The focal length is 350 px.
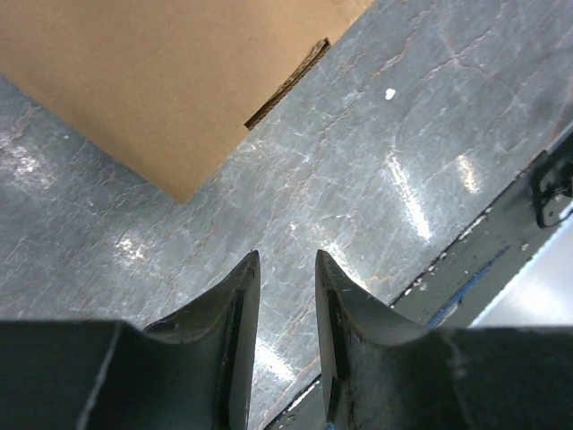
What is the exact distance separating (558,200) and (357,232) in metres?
0.234

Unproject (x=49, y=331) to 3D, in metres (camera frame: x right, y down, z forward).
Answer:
(-0.023, 0.011, 0.033)

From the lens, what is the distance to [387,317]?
0.082 meters

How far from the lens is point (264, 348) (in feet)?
0.765

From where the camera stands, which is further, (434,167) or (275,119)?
(434,167)

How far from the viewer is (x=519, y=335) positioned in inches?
1.30

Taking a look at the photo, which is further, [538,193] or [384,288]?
[538,193]

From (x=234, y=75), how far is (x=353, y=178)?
0.111 m

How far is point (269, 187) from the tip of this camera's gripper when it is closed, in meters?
0.056

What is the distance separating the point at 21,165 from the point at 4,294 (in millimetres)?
57

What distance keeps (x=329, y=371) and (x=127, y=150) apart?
0.097 meters

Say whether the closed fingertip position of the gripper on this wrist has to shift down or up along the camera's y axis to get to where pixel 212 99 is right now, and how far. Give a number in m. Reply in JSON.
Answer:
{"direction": "up", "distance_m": 0.062}

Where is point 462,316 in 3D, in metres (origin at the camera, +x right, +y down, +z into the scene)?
(0.165, 0.098, 0.338)

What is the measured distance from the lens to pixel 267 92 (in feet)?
0.450

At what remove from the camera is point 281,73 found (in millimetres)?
137

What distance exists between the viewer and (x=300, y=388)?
266mm

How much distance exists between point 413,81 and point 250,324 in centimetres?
18.0

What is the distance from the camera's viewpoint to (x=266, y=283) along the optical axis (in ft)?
0.704

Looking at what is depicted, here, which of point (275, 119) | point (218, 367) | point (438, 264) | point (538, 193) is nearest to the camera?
point (218, 367)

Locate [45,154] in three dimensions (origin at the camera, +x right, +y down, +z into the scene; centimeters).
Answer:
(-9.8, -2.4, 13.8)

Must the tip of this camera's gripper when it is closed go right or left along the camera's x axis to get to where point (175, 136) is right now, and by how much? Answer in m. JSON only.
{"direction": "left", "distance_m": 0.040}

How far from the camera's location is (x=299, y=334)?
9.63 inches

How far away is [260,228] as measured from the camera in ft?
0.653

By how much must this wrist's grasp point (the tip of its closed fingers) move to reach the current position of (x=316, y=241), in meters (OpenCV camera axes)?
(0.018, -0.003, 0.073)

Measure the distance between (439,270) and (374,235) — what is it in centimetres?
9.2

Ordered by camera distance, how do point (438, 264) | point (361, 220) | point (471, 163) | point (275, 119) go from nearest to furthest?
point (275, 119)
point (361, 220)
point (471, 163)
point (438, 264)

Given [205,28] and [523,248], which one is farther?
[523,248]
